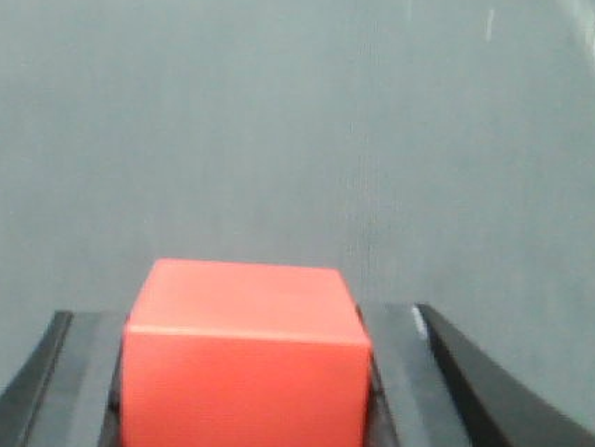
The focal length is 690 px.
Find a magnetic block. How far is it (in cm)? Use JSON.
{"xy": [247, 394], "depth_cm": 9.3}
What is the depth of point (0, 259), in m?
0.49
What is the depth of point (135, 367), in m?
0.09
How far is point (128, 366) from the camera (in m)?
0.09
